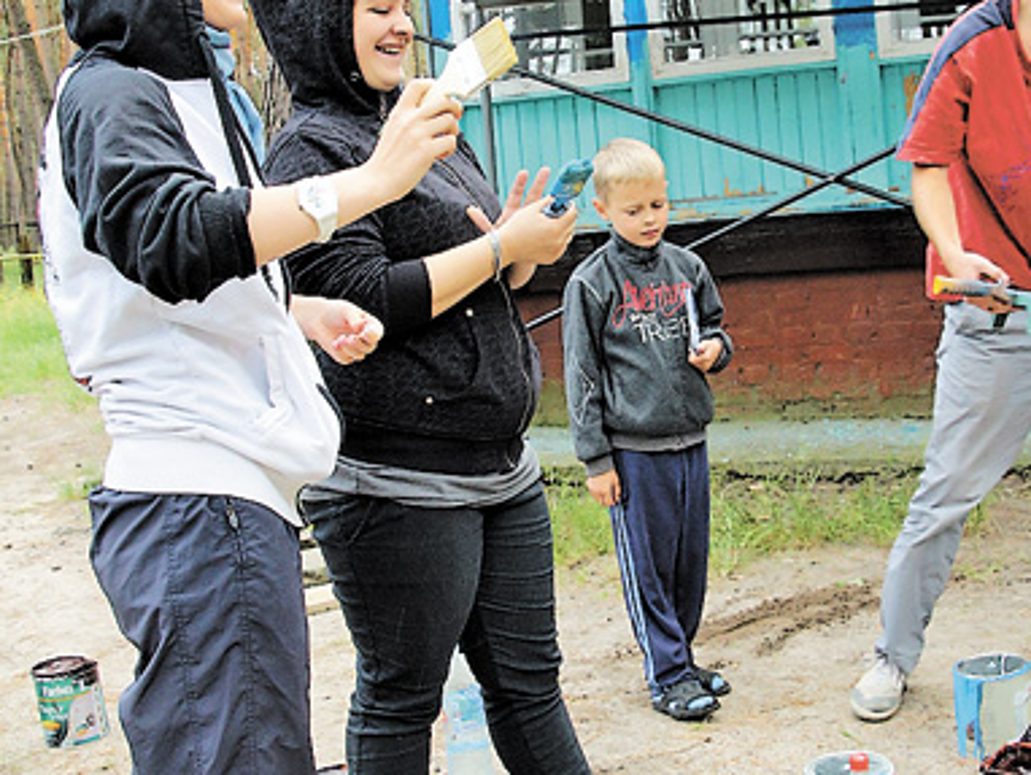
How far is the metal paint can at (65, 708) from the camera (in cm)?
455.9
